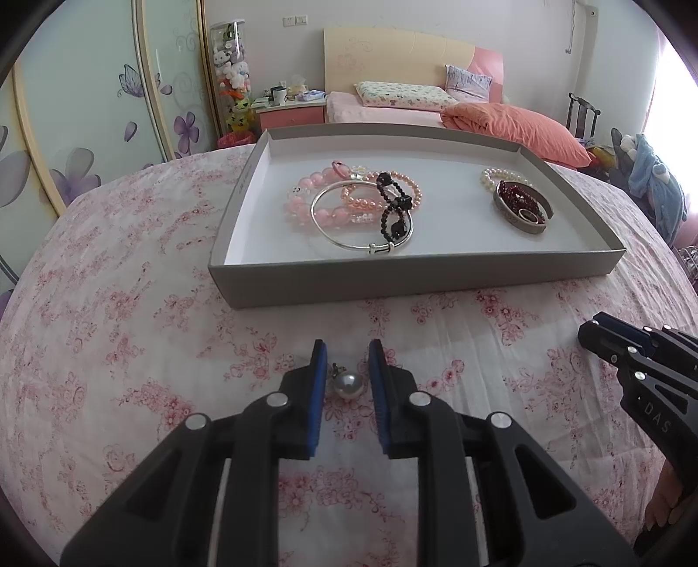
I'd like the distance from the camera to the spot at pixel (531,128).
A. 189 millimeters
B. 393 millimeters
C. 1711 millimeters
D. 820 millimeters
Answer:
D
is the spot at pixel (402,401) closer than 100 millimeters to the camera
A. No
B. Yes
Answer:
B
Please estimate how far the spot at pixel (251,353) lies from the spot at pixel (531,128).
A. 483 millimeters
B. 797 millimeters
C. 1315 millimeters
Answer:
C
